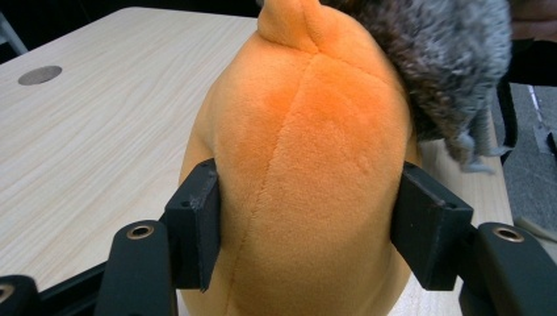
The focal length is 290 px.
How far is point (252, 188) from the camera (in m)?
0.077
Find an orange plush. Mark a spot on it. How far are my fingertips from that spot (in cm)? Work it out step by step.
Where the fingertips would meet: pixel (304, 174), depth: about 11.2 cm
Orange plush: pixel (302, 127), depth: about 7.6 cm
Forward = object depth - fingertip depth = 7.6 - 11.2 = -3.6 cm
Right of the fingertips: about -0.4 cm
Down from the fingertips: about -1.5 cm
Distance = sqrt(forward^2 + right^2 + down^2) = sqrt((-3.6)^2 + (-0.4)^2 + (-1.5)^2) = 3.9 cm
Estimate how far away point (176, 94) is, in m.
0.313
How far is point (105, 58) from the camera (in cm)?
38.3
